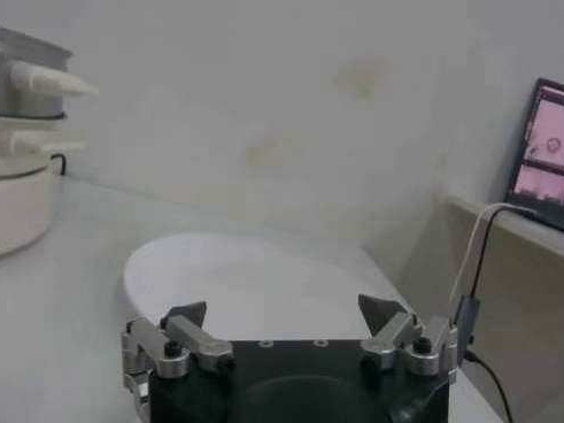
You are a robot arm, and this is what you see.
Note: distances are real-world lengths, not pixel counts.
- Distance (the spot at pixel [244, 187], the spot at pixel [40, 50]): 43.7 cm
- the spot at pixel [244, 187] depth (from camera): 74.7 cm
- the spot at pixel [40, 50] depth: 35.3 cm
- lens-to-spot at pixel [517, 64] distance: 73.5 cm
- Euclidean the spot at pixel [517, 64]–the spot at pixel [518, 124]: 11.2 cm
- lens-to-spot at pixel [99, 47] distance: 68.4 cm
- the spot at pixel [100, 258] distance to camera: 44.9 cm
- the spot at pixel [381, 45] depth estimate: 70.3 cm
